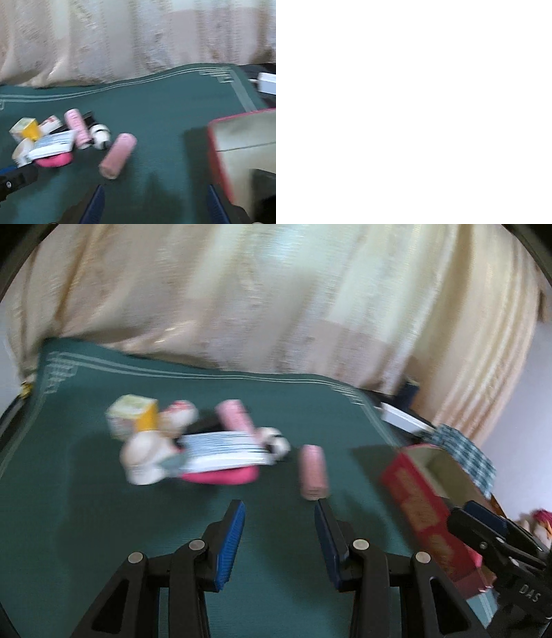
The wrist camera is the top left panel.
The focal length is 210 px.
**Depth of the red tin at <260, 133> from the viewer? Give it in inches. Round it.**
10

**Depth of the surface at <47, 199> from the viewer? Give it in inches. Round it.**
10

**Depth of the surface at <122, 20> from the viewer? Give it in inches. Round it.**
17

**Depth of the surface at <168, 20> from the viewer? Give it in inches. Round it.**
18

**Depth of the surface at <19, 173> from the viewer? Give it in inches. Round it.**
6

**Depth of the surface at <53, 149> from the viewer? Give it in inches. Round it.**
11

